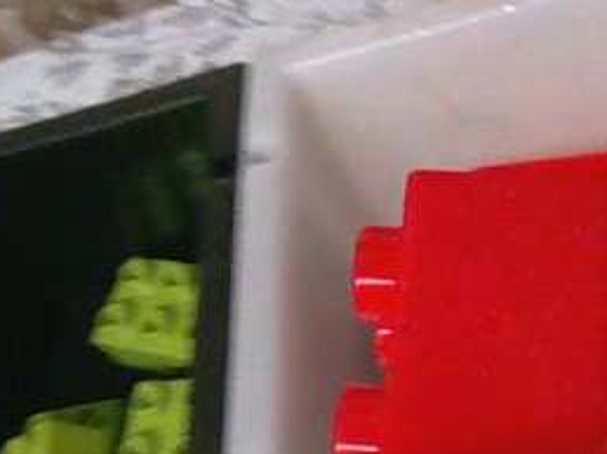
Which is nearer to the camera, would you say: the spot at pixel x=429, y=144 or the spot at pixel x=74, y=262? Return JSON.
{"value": "spot at pixel x=429, y=144"}
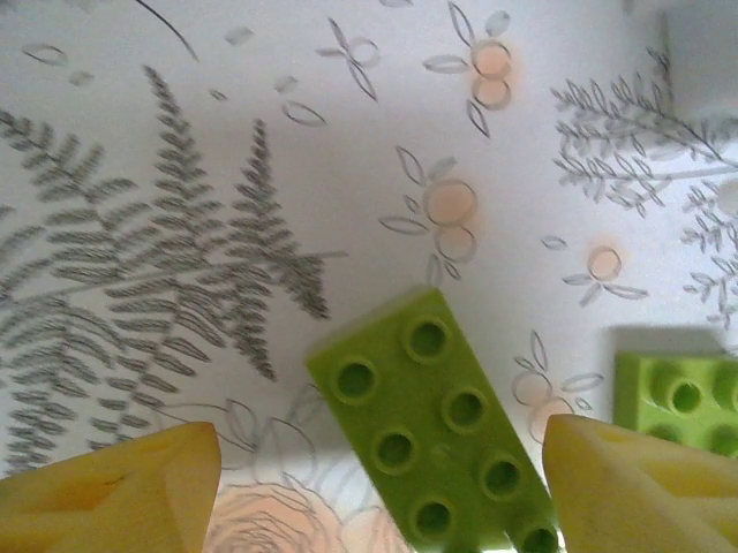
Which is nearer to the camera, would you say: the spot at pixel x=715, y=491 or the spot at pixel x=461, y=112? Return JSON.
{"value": "spot at pixel x=715, y=491"}
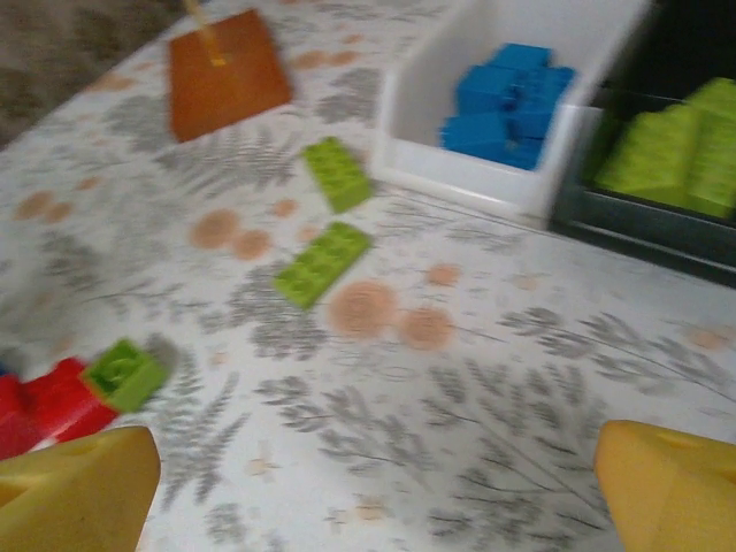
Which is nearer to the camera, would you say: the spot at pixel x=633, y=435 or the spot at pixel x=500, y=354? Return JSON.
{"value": "spot at pixel x=633, y=435"}
